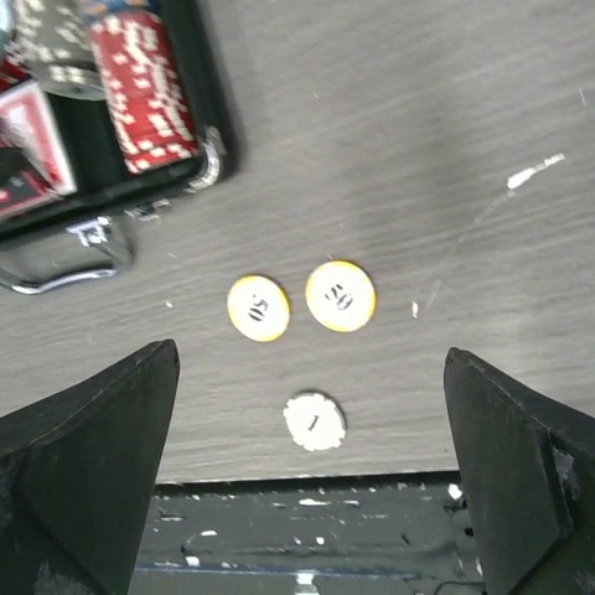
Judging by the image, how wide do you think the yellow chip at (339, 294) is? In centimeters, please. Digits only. 4.1
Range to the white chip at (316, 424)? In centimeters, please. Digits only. 32.6
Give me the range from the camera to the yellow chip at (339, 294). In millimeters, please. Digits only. 298
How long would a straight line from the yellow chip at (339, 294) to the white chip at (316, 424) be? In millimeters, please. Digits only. 85
